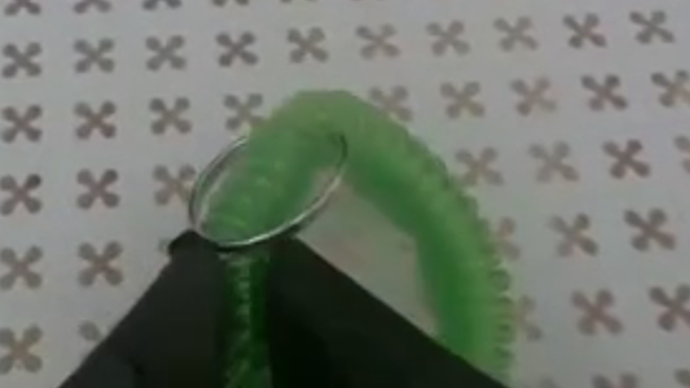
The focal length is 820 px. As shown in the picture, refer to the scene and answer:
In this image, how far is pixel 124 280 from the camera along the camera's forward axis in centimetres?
11.2

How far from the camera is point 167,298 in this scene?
0.278 feet

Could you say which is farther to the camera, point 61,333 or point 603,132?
point 603,132

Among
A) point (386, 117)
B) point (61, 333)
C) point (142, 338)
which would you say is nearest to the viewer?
point (142, 338)

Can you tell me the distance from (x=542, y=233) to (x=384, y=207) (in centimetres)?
2.3

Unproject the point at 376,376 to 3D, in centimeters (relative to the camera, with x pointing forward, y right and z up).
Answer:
(7.2, 0.2, -1.5)

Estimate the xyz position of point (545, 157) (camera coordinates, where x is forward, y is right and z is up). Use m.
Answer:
(0.132, 0.029, 0.006)

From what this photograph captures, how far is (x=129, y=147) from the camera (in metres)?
0.119

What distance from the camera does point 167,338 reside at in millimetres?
75

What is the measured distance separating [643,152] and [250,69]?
6.1cm

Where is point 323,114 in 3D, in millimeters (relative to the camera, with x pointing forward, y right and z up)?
(124, -4, 12)

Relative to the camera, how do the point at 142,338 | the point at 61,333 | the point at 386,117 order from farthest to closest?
the point at 386,117, the point at 61,333, the point at 142,338

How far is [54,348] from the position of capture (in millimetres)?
106

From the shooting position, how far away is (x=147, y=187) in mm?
117

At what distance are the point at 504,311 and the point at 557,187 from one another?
0.89 inches

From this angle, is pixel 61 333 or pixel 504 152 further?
pixel 504 152

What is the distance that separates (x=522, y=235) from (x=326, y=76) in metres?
0.037

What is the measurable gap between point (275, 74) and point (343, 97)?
1.1 cm

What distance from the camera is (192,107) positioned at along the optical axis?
123 millimetres

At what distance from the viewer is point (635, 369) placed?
0.122 meters

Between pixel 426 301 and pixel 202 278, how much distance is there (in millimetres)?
39

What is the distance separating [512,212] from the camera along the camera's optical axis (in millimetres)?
128

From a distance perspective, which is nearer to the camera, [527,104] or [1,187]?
[1,187]
